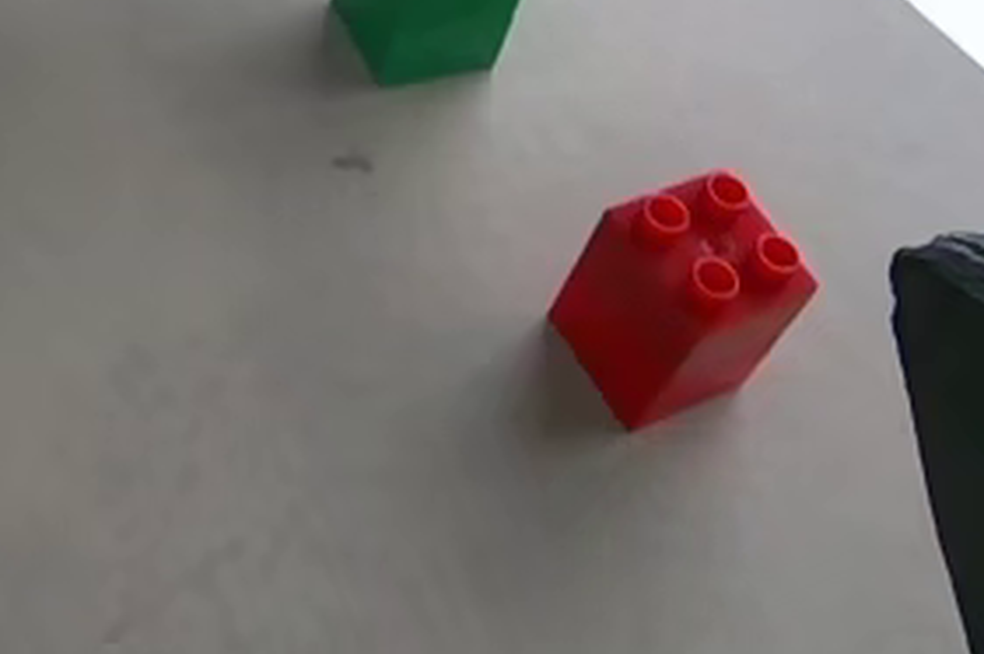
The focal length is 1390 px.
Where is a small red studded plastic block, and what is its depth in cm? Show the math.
Location: (684, 288)
Edges: (578, 361), (775, 228)
Span in pixels = √((775 − 578)² + (361 − 228)²) = 238 px
True span ≈ 4.6 cm
Distance from the camera = focal length × true span / span in pixels = 1390 × 4.6 / 238 = 26.9 cm
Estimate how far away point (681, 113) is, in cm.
32.3
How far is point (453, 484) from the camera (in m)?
0.25
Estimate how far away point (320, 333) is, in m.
0.27
